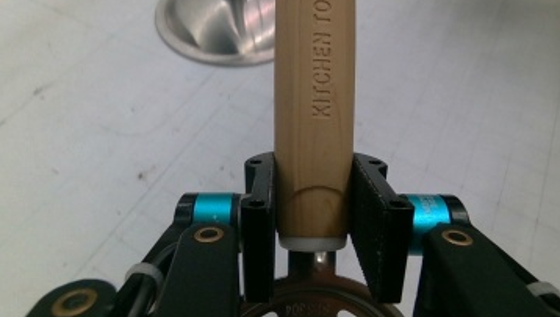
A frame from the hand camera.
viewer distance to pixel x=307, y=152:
0.085 m.
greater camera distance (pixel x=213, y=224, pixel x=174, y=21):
Pixel x=174, y=21.
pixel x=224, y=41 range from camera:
0.286 m.
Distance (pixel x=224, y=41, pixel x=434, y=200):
0.251 m.
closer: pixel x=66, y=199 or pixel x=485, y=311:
Pixel x=485, y=311.
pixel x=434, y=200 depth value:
0.074 m.
